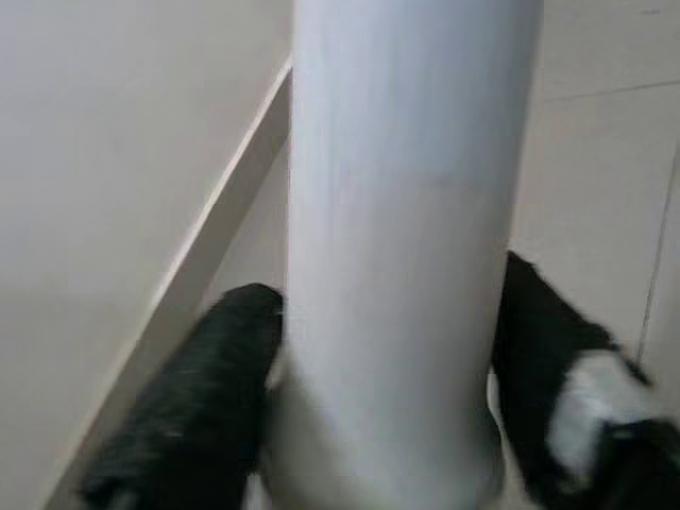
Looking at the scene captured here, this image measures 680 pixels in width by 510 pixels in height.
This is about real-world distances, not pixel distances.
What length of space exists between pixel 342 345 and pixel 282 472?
0.081 ft

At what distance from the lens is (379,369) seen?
0.209 ft

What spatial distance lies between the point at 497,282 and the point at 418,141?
26 millimetres

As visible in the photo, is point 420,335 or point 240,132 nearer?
point 420,335

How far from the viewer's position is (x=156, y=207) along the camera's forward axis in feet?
2.528

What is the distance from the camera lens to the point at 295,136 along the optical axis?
63 mm

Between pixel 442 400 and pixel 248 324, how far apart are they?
3.3 cm

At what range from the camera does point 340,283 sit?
0.062 meters

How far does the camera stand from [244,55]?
0.834m

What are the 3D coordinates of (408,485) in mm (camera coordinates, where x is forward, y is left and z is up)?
(67, -10, -36)

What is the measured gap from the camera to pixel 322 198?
0.199 ft

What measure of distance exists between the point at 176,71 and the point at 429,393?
83.2 centimetres

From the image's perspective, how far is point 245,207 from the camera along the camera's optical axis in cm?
88.6

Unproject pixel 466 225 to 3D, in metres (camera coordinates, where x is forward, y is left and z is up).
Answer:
(0.060, -0.017, 0.004)

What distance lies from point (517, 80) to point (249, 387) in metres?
0.057

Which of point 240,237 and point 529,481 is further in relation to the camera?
point 240,237

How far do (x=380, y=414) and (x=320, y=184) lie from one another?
3.5 cm

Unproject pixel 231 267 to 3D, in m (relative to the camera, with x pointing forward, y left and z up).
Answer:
(0.875, 0.229, -0.026)

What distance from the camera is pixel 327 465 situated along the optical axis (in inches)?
2.65

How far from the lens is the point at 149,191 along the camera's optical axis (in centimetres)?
75.9

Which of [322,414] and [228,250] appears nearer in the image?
[322,414]
